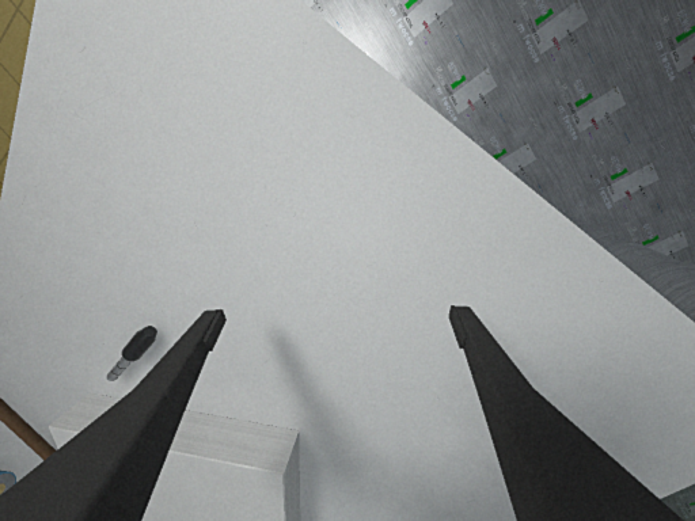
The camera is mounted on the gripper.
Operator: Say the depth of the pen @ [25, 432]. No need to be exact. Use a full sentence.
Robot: The distance from the camera to the pen @ [25, 432] comes out to 23 cm.
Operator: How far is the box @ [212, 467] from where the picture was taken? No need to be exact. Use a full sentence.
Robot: The distance from the camera to the box @ [212, 467] comes out to 17 cm.
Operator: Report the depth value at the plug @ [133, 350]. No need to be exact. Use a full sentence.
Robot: The range from the camera to the plug @ [133, 350] is 18 cm.
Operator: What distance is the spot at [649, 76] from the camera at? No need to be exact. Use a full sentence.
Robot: The camera sees the spot at [649, 76] at a depth of 66 cm.
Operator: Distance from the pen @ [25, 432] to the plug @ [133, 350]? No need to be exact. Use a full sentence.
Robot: Measured point to point, the plug @ [133, 350] and the pen @ [25, 432] are 16 cm apart.
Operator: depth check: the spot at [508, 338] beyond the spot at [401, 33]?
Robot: No
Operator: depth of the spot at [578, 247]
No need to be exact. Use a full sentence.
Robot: The distance between the lens and the spot at [578, 247] is 13 cm.
